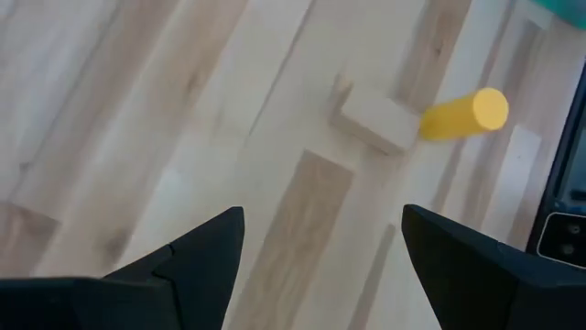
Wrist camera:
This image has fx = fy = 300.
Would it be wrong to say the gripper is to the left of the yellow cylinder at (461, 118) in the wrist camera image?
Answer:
no
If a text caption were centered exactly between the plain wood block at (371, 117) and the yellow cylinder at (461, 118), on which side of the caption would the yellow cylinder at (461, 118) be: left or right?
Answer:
right
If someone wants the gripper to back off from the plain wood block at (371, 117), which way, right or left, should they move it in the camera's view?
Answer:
left
